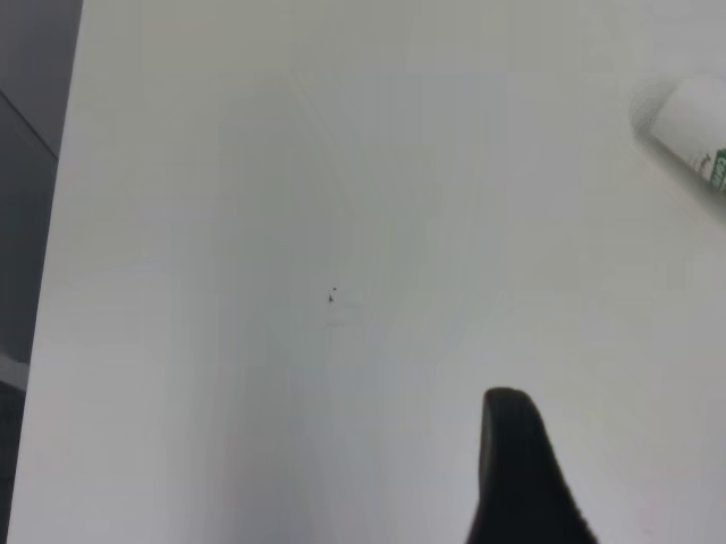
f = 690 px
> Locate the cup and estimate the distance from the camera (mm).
<692, 134>, 529 millimetres
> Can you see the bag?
no
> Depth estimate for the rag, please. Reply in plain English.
There isn't a rag in this view.
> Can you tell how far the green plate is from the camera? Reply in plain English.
This photo doesn't show any green plate.
